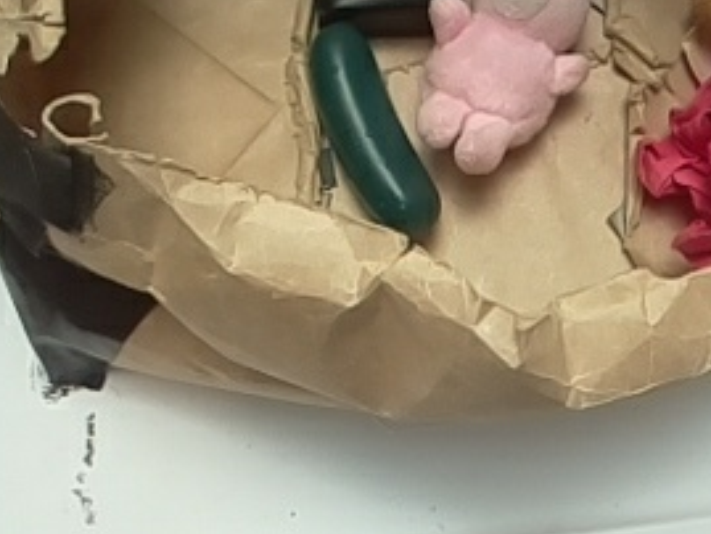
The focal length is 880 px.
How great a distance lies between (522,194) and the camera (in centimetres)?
31.7

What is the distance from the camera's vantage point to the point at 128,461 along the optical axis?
29.9 centimetres

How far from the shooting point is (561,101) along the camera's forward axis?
0.324 m

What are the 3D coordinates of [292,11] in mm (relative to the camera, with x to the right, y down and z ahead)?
(-23, -93, 332)

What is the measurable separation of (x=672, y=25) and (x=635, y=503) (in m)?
0.174

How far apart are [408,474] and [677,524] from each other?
0.315 ft

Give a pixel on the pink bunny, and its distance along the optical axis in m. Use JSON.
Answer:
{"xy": [503, 40], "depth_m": 0.296}

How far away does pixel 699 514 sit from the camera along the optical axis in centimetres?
29.1

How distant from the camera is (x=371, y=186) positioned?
29.4cm

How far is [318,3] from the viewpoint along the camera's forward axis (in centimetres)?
32.2

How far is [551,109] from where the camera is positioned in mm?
307

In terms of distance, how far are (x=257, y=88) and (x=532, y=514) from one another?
18.0 centimetres

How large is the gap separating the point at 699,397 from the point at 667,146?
8.7 centimetres

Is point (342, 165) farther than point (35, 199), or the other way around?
point (342, 165)

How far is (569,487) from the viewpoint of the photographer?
11.56 inches

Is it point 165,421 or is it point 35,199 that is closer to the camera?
point 35,199

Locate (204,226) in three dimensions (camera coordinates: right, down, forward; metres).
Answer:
(-0.035, -0.010, 0.207)

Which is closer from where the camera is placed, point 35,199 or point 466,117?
point 35,199
